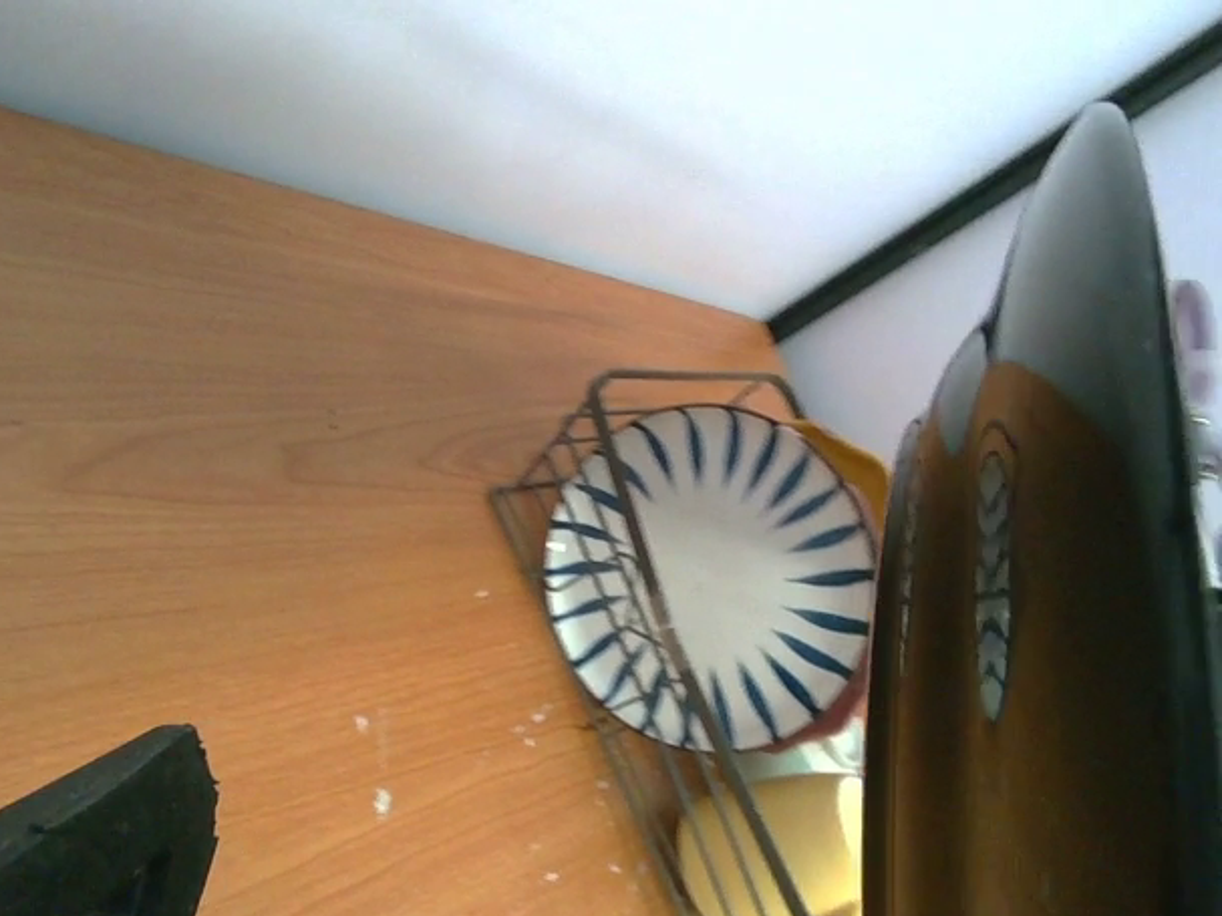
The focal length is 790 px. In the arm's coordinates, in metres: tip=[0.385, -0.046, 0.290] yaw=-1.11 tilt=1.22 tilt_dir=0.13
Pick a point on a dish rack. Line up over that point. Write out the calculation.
Dish rack: pixel (661, 780)
Where the gripper would land: below the image
Error right in the image: about 0.323 m
Error up in the image: about 0.132 m
Image right, in the arm's axes = (cos(yaw), sin(yaw)) = (cos(-1.11), sin(-1.11)) = (0.445, -0.896)
Image up, in the arm's axes = (-sin(yaw), cos(yaw)) = (0.896, 0.445)
Move = error right * image right + error up * image up = 0.323 * (0.445, -0.896) + 0.132 * (0.896, 0.445) = (0.262, -0.231) m
New position = tip + move = (0.385, -0.046) + (0.262, -0.231) = (0.647, -0.277) m
Length of the move = sqrt(0.262^2 + (-0.231)^2) = 0.349 m
Lined up before moving (within 0.02 m)? 0.349 >= 0.02, so no
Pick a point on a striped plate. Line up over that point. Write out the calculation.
Striped plate: pixel (759, 538)
Where the gripper would land: below the image
Error right in the image: about 0.263 m
Error up in the image: about 0.224 m
Image right, in the arm's axes = (cos(yaw), sin(yaw)) = (cos(-1.11), sin(-1.11)) = (0.445, -0.896)
Image up, in the arm's axes = (-sin(yaw), cos(yaw)) = (0.896, 0.445)
Move = error right * image right + error up * image up = 0.263 * (0.445, -0.896) + 0.224 * (0.896, 0.445) = (0.318, -0.136) m
New position = tip + move = (0.385, -0.046) + (0.318, -0.136) = (0.703, -0.182) m
Length of the move = sqrt(0.318^2 + (-0.136)^2) = 0.346 m
Lined up before moving (within 0.02 m)? 0.346 >= 0.02, so no
